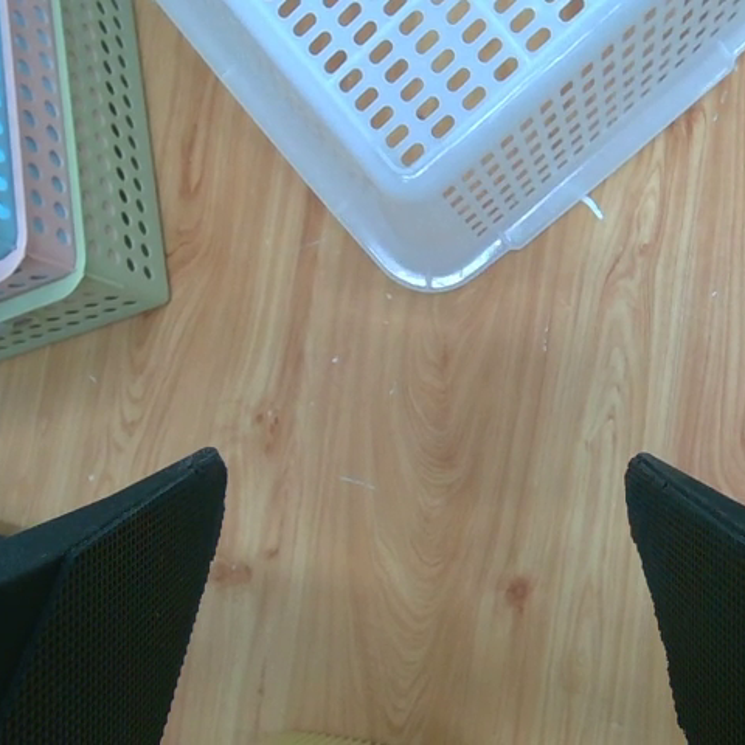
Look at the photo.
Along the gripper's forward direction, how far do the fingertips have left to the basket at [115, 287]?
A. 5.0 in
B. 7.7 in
B
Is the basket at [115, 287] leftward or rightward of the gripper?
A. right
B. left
B
